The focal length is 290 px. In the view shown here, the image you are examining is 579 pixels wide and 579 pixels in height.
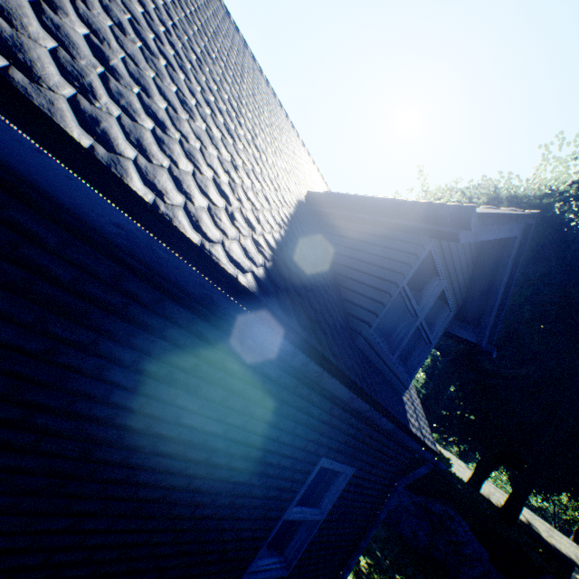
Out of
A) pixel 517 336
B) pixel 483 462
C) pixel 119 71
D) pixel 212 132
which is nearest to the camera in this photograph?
pixel 119 71

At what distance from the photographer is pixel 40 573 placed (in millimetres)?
1748

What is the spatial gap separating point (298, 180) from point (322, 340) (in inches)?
130

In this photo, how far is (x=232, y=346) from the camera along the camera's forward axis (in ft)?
6.84

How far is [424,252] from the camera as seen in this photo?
12.3 ft

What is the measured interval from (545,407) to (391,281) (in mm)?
38792

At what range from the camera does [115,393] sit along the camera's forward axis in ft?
5.51

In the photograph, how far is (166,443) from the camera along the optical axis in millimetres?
2004

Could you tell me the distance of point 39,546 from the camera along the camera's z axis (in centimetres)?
169

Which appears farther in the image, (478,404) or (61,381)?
(478,404)

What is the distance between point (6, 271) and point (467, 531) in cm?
1731

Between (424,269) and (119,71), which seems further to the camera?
(424,269)

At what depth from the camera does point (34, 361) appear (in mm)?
1395

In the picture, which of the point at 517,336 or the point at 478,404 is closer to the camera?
the point at 517,336

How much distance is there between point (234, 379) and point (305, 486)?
2.05 meters

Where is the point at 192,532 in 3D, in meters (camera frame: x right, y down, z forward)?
(-0.82, 2.06, 2.45)

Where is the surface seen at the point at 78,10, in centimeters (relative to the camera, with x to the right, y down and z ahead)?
(-101, -133, 138)

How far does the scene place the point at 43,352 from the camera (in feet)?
4.61

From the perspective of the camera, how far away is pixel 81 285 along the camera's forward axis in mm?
1413

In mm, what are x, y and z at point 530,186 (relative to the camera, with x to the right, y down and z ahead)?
(17723, -7548, 21281)

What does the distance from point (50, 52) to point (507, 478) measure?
58.5 m

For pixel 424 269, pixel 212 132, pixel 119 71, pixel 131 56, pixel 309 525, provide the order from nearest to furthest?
pixel 119 71, pixel 131 56, pixel 212 132, pixel 309 525, pixel 424 269

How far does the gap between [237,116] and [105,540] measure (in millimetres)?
3812
